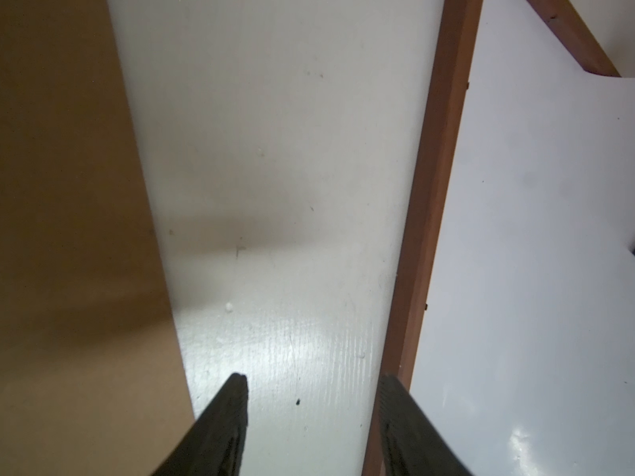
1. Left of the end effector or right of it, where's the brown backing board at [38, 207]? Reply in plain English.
Horizontally, the brown backing board at [38, 207] is offset from the gripper to the left.
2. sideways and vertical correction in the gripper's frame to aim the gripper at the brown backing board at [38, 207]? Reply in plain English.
The alignment correction needed for the brown backing board at [38, 207] in gripper coordinates is 8.8 centimetres to the left and 5.8 centimetres up.
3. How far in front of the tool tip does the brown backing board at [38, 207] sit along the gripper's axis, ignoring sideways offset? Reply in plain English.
In the gripper's forward direction, the gap from the tips to the brown backing board at [38, 207] measures 2.0 centimetres.
